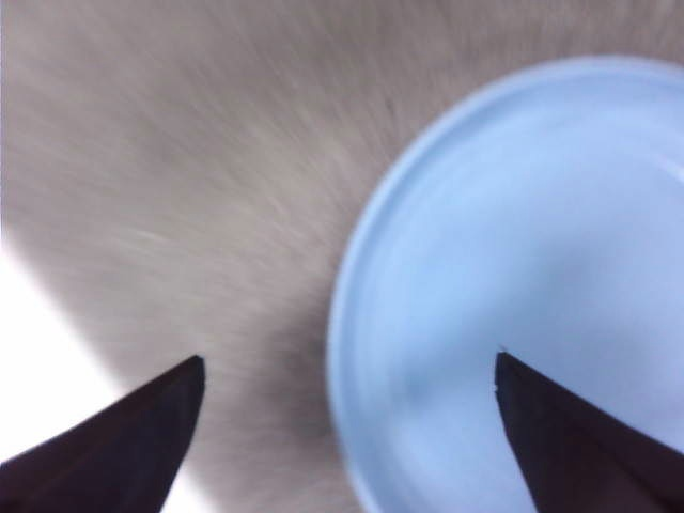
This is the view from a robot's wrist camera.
**dist the surface at (387,434) to the surface at (558,252)?**
4 inches

**How far is the surface at (50,257) from me, looking through this camera?**
7 inches

**Find the distance between the plate located at (513,213) and the camera.**
7 inches

**How far off is the surface at (302,198) from the plate located at (513,213)?**
3 inches

**How far is the surface at (438,126) from me, looking through this camera?**
6 inches

**How far is the surface at (438,126) from the surface at (416,385)?**
4 inches

**What is the distance between the camera and the surface at (387,434)?**
7 inches

**How far does the surface at (504,439) lie from the point of view of this shot?**
7 inches

